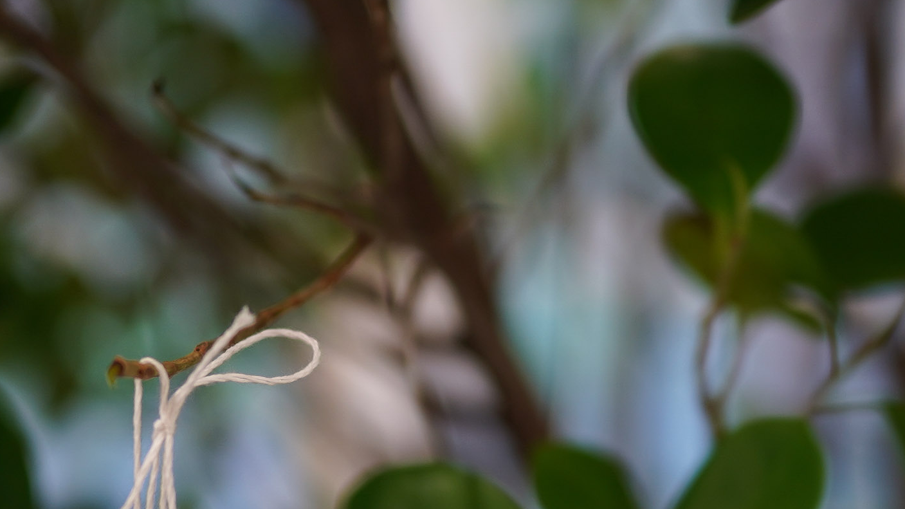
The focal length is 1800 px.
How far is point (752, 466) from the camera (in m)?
0.329
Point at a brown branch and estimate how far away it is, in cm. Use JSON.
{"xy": [258, 321], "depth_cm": 27.7}
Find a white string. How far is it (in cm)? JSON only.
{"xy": [166, 497], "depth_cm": 28.5}
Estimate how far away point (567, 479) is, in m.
0.349
